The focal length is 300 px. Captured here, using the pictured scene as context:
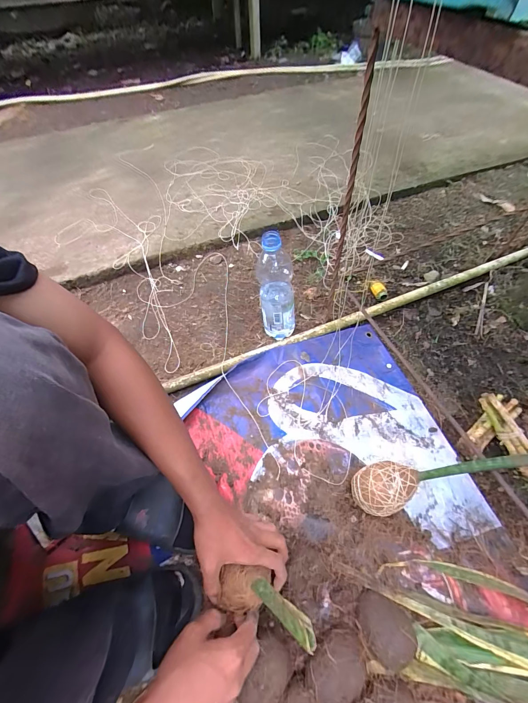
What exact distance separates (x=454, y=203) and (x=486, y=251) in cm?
24.2

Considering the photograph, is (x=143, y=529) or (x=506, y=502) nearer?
(x=143, y=529)

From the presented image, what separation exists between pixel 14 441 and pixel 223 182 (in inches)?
40.26

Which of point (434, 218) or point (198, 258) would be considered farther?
point (434, 218)

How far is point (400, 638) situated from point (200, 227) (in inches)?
35.76

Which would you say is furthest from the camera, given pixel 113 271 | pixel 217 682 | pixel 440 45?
pixel 113 271

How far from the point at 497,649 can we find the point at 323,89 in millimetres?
1970

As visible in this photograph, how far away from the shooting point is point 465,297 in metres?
0.700

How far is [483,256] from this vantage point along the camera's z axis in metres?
0.745

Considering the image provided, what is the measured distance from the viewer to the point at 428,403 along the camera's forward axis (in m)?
0.566

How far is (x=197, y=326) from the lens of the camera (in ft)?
2.283

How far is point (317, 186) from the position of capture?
949 millimetres

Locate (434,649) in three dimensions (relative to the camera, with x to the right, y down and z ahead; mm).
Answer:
(214, 376, 377)

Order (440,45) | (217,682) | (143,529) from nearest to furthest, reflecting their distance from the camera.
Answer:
(440,45), (217,682), (143,529)

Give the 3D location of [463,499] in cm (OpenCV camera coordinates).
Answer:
(31.8, 23.6, 47.8)

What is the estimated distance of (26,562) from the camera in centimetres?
45.6

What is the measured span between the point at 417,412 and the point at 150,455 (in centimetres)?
46.8

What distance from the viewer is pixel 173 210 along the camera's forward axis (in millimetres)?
899

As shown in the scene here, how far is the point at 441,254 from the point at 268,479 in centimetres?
71.7

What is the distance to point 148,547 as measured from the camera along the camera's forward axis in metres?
0.461

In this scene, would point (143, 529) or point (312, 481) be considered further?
point (312, 481)

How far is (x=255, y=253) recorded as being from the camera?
0.825 metres

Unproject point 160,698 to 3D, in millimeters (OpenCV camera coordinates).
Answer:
(-91, 307, 265)
